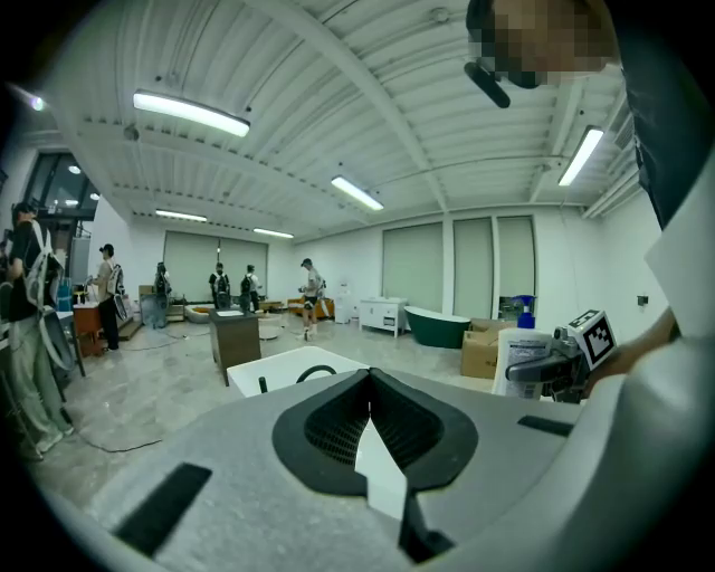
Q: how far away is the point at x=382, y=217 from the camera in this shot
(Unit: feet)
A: about 12.8 feet
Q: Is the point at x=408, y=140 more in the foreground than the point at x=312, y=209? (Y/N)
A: Y
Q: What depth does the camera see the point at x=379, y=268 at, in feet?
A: about 13.9 feet
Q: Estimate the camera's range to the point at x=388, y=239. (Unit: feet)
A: about 13.6 feet
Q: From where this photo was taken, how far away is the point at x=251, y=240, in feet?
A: about 16.3 feet
